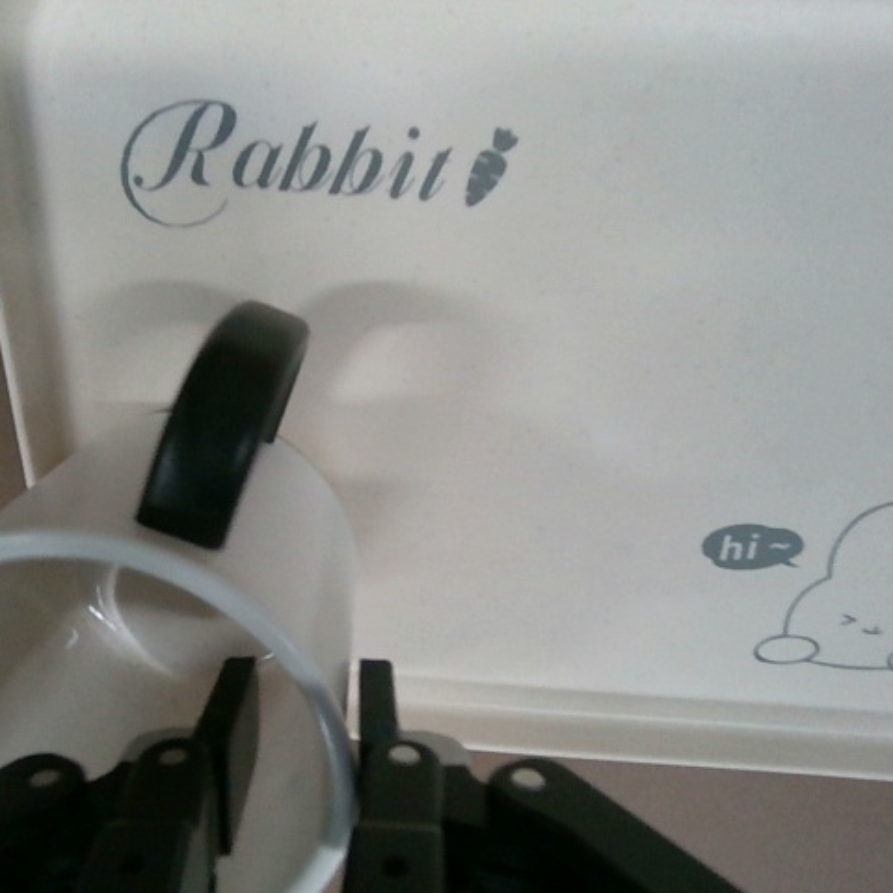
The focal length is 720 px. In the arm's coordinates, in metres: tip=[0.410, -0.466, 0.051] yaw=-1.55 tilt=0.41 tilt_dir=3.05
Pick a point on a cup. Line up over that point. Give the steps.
Cup: at (105, 653)
Going straight down, the gripper lands at: (304, 727)
Error right in the picture ≈ -0.060 m
Error up in the picture ≈ -0.012 m (as if seen from straight overhead; perspective puts the point's pixel above the landing spot)
Picture right, in the arm's axes = (cos(yaw), sin(yaw)) = (cos(-1.55), sin(-1.55)) = (0.021, -1.000)
Picture up, in the arm's axes = (-sin(yaw), cos(yaw)) = (1.000, 0.021)
Move = error right × picture right + error up × picture up = -0.060 × (0.021, -1.000) + (-0.012) × (1.000, 0.021) = (-0.013, 0.060) m
Goal = tip + move = (0.410, -0.466) + (-0.013, 0.060) = (0.397, -0.406) m
Length of the move = √((-0.013)² + 0.060²) = 0.061 m
Already lined up (within 0.02 m)? 0.061 ≥ 0.02, so no
